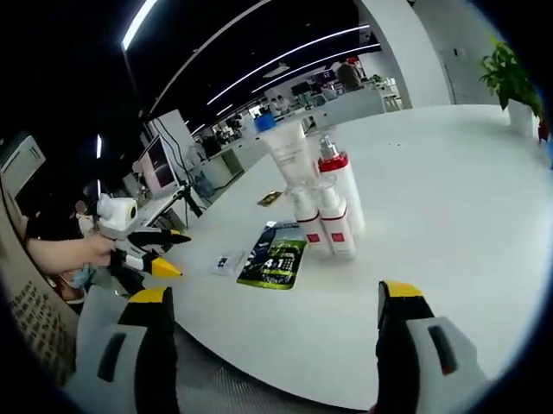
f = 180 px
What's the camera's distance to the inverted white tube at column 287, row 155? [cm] Approx. 23.2 centimeters
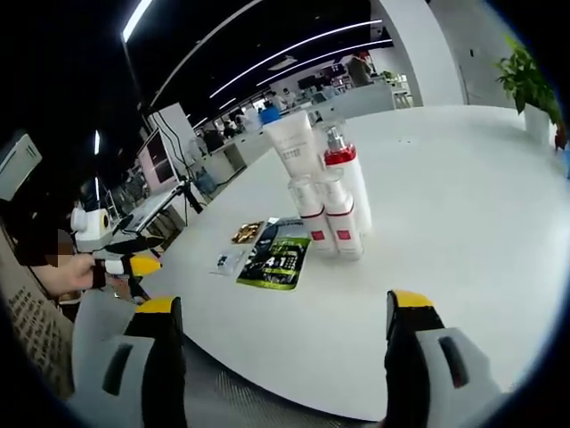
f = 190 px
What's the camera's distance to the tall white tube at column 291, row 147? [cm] Approx. 22.3 centimeters
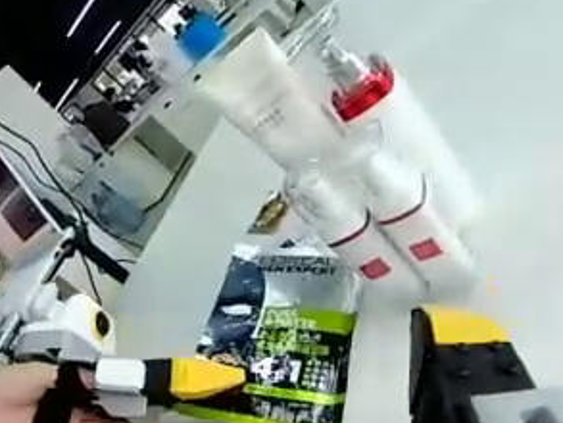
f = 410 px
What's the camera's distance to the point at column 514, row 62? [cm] Approx. 31.0 centimeters
